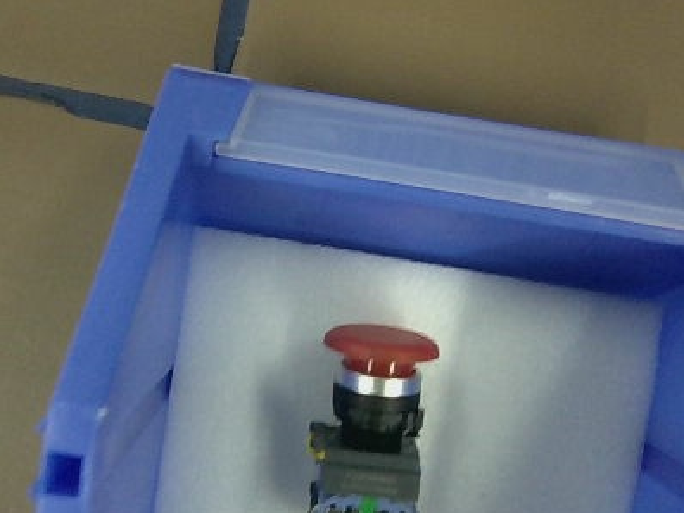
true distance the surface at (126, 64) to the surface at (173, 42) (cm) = 2.0
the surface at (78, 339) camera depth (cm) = 18.8
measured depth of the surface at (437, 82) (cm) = 31.8
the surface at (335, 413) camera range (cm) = 26.6
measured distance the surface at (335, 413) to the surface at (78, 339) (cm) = 10.4
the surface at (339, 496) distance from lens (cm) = 26.0
